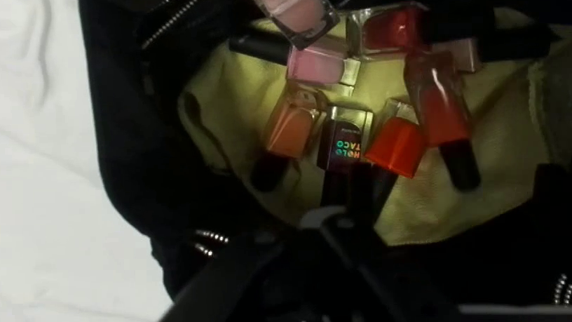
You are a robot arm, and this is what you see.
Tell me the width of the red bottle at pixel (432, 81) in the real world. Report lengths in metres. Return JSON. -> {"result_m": 0.028}
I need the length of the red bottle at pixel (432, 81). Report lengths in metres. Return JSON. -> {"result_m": 0.083}
